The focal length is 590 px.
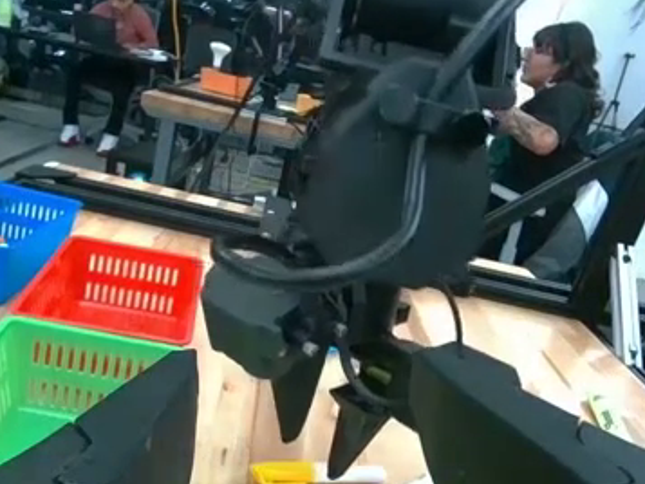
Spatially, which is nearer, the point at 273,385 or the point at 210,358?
the point at 273,385

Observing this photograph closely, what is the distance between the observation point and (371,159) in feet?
0.68

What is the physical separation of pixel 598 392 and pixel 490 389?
0.56 meters

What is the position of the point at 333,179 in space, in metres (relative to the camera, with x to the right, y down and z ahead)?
(0.003, -0.021, 0.208)

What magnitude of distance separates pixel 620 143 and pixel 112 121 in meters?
3.27

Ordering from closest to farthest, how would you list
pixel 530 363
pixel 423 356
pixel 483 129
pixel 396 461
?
pixel 423 356 → pixel 483 129 → pixel 396 461 → pixel 530 363

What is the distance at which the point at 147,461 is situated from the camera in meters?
0.07

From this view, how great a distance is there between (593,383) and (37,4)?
13.068 ft

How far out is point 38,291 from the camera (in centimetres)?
38.7

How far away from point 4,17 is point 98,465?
4026 mm

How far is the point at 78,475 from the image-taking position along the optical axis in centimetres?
5.7

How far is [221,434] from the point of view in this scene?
14.62 inches

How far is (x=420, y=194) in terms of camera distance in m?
0.20

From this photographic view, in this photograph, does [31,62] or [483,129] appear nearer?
[483,129]

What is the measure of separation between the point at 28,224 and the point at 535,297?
1.985 feet

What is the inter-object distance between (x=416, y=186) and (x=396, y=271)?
3.1 cm

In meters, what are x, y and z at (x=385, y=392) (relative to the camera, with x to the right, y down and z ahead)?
(0.030, 0.073, 0.284)

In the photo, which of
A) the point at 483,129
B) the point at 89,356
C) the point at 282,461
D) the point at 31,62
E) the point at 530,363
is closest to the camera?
the point at 483,129

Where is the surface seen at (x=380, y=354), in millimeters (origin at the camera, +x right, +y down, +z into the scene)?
(28, 56, 294)

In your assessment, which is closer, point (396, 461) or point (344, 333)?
point (344, 333)

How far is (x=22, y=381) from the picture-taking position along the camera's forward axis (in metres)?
0.33

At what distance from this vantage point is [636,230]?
741 millimetres

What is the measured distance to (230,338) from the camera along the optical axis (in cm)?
25.8
